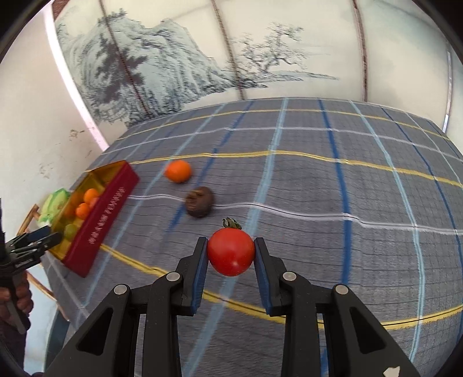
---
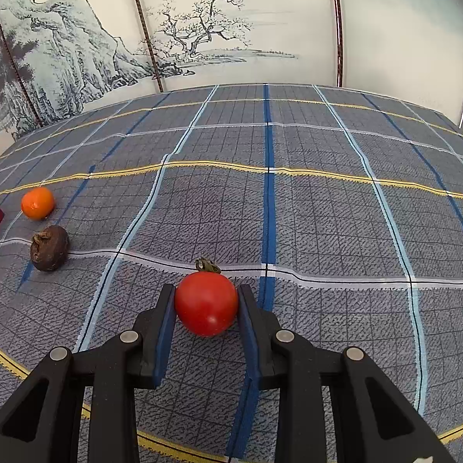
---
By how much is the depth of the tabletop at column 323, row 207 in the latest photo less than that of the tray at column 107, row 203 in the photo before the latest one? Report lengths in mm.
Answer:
86 mm
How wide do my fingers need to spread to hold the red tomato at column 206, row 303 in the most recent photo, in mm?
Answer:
32 mm
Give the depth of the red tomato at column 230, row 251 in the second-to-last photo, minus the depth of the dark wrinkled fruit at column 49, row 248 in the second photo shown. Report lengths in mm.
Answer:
-61 mm
